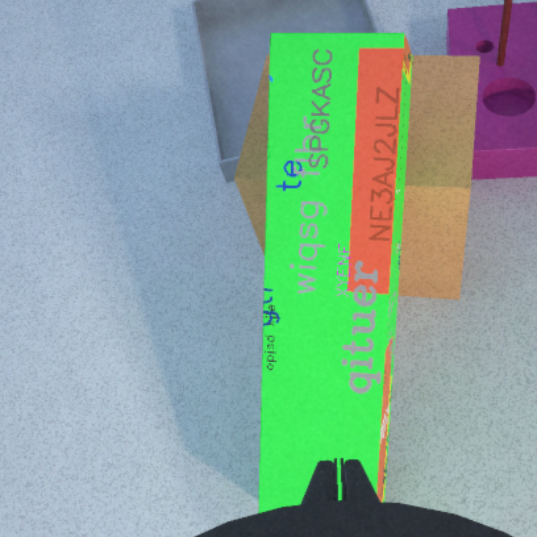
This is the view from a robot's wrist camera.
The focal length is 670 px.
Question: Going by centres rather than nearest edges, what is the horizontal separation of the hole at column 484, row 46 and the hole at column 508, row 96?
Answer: 0.05 m.

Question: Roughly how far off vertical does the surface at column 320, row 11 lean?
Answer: 90 degrees.

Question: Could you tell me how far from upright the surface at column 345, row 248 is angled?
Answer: 52 degrees.

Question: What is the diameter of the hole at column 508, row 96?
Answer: 0.03 m.

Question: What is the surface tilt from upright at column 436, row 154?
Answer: 90 degrees.

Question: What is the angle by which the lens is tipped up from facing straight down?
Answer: 34 degrees.

